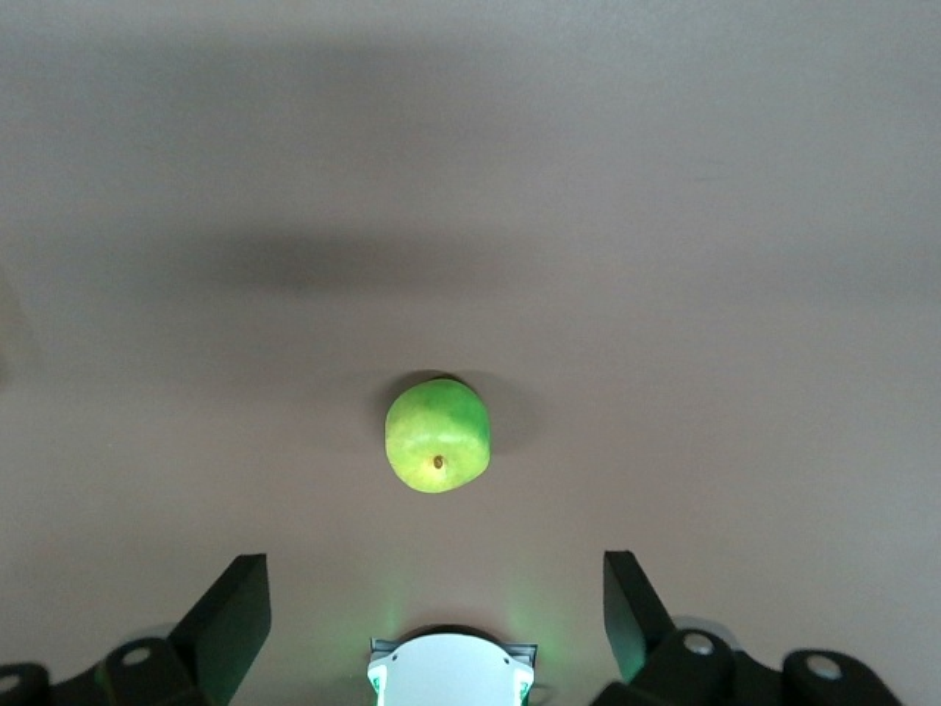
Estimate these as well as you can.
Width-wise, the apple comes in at 0.073 m.
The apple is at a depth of 0.393 m.
